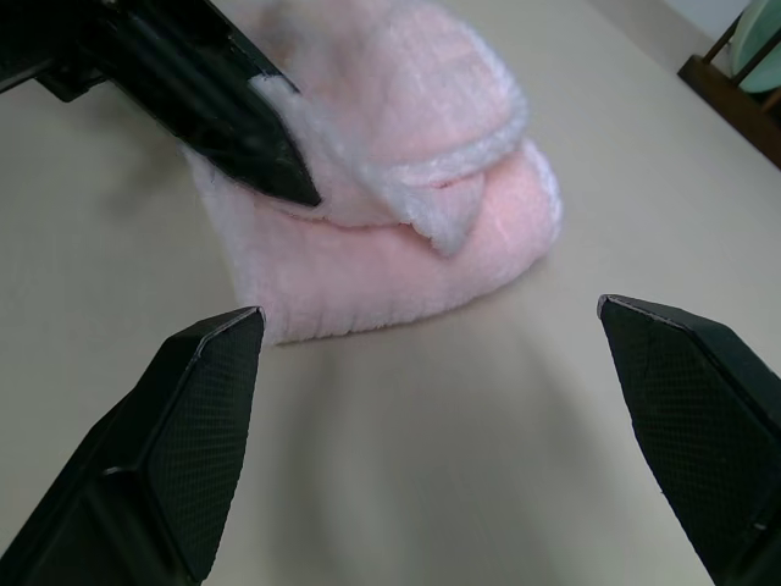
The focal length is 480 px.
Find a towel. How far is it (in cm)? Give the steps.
Location: (408, 116)
Edge pixels: (207, 212), (523, 94)
Size in the image = √((523 - 207)² + (212 - 94)²) = 337 px
Real size ≈ 12.4 cm
Distance from the camera = focal length × real size / size in the image = 480 × 12.4 / 337 = 17.7 cm
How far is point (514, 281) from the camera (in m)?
0.204
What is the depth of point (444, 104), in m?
0.172
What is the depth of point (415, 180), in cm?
16.4
